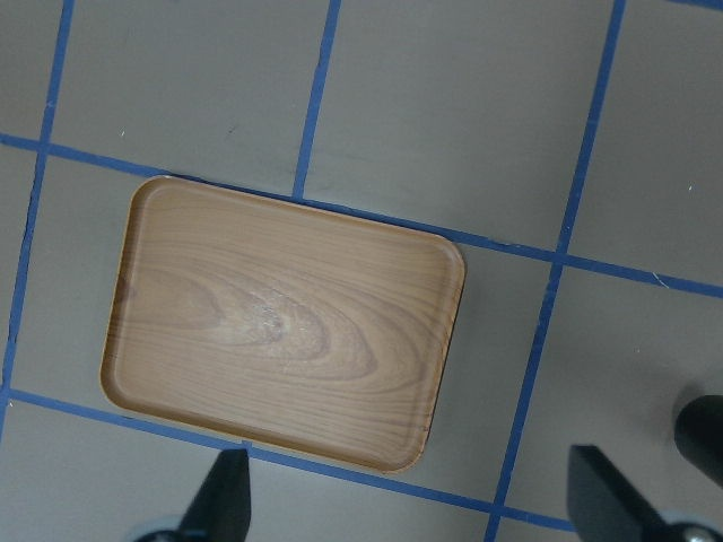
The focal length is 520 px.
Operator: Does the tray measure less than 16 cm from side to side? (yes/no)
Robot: no
